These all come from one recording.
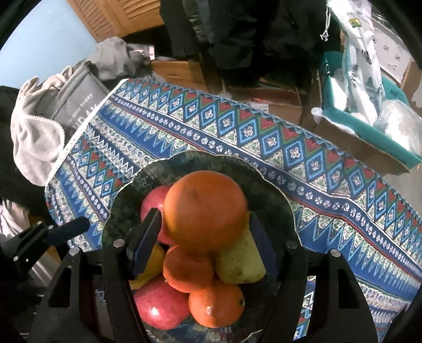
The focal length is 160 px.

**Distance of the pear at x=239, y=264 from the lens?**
Approximately 11.8 centimetres.

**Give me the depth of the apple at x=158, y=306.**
Somewhere near 11.5 centimetres.

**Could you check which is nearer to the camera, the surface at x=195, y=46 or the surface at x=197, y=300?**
Going with the surface at x=197, y=300.

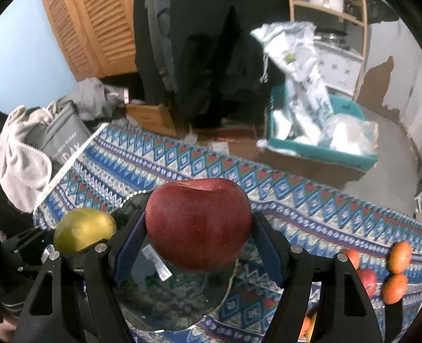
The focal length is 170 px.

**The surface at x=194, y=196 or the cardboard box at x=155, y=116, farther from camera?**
The cardboard box at x=155, y=116 is farther.

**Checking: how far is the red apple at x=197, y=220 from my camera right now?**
Around 8.7 centimetres.

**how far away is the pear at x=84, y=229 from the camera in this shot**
Its depth is about 12.9 centimetres.

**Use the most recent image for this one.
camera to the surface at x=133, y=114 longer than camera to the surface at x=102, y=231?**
Yes.

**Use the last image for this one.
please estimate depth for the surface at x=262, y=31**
I'd say 29.0 centimetres.

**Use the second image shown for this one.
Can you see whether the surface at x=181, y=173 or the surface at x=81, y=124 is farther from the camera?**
The more distant is the surface at x=81, y=124.

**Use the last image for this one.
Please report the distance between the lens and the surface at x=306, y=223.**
The surface at x=306, y=223 sits about 25.3 centimetres away.

